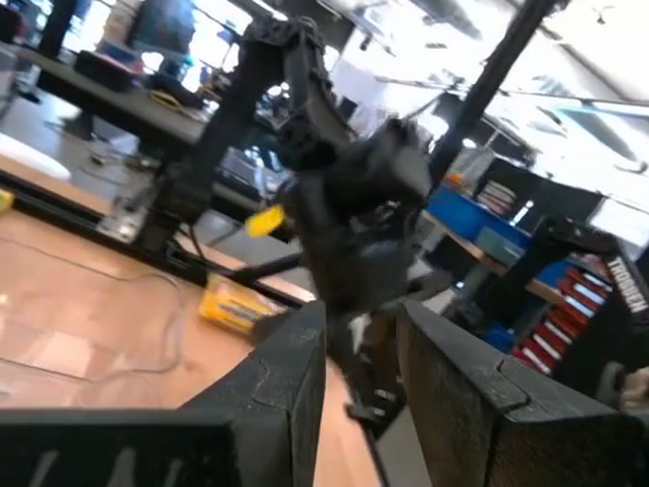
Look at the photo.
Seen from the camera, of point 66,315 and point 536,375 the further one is point 66,315.
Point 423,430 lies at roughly 0.086 metres from the camera.
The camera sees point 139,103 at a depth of 1.065 metres.
